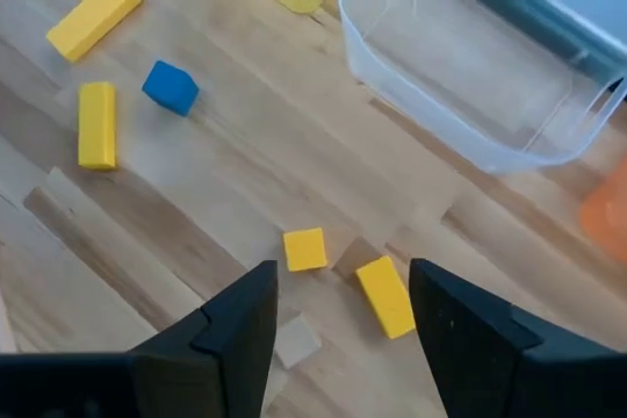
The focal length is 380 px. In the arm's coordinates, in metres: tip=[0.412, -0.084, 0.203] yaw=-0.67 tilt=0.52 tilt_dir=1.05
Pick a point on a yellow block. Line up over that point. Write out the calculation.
Yellow block: at (379, 276)
Going straight down, the gripper lands at: (347, 271)
Error right in the image ≈ 0.025 m
Error up in the image ≈ -0.004 m
Image right, in the arm's axes = (cos(yaw), sin(yaw)) = (cos(-0.67), sin(-0.67)) = (0.784, -0.621)
Image up, in the arm's axes = (-sin(yaw), cos(yaw)) = (0.621, 0.784)
Move = error right * image right + error up * image up = 0.025 * (0.784, -0.621) + (-0.004) * (0.621, 0.784) = (0.017, -0.019) m
New position = tip + move = (0.412, -0.084) + (0.017, -0.019) = (0.429, -0.103) m
Distance to move = sqrt(0.017^2 + (-0.019)^2) = 0.025 m
Lined up already (within 0.02 m)? 0.025 >= 0.02, so no
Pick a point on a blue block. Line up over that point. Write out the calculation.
Blue block: at (170, 87)
Going straight down, the gripper lands at: (347, 271)
Error right in the image ≈ -0.146 m
Error up in the image ≈ 0.151 m
Image right, in the arm's axes = (cos(yaw), sin(yaw)) = (cos(-0.67), sin(-0.67)) = (0.784, -0.621)
Image up, in the arm's axes = (-sin(yaw), cos(yaw)) = (0.621, 0.784)
Move = error right * image right + error up * image up = -0.146 * (0.784, -0.621) + 0.151 * (0.621, 0.784) = (-0.021, 0.209) m
New position = tip + move = (0.412, -0.084) + (-0.021, 0.209) = (0.391, 0.125) m
Distance to move = sqrt((-0.021)^2 + 0.209^2) = 0.210 m
Lined up already (within 0.02 m)? 0.210 >= 0.02, so no
